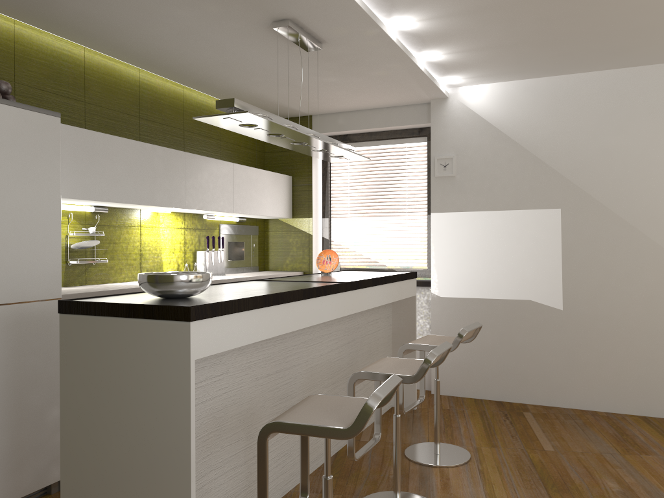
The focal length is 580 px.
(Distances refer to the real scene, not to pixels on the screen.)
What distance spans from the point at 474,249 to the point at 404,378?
260 centimetres

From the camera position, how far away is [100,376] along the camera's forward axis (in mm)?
2238

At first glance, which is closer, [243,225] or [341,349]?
[341,349]

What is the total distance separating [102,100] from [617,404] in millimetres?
4553

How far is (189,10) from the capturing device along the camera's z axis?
3.20m

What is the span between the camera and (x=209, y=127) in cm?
517

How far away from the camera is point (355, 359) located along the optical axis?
13.3ft

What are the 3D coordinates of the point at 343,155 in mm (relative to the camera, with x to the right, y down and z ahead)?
(81, -666, 4114)

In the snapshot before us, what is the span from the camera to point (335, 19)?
11.0 feet

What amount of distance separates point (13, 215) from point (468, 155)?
3612 mm

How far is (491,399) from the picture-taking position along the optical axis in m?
5.00

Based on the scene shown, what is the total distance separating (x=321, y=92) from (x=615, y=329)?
310 centimetres

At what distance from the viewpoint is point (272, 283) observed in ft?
11.0

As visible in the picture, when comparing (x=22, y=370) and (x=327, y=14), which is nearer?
(x=22, y=370)

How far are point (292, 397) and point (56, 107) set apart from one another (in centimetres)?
237

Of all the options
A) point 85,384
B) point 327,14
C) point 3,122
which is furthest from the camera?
point 327,14

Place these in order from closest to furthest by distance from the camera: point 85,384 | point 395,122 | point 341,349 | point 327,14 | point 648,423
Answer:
point 85,384 → point 327,14 → point 341,349 → point 648,423 → point 395,122

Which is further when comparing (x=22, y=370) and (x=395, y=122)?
(x=395, y=122)

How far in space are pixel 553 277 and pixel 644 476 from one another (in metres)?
1.81

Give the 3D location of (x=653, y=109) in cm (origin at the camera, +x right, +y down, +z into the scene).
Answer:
(251, -108, 448)

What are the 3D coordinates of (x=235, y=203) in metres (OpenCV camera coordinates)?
(-0.83, -0.39, 4.96)

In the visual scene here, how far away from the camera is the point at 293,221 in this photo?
591 centimetres

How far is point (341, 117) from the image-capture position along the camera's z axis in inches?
224
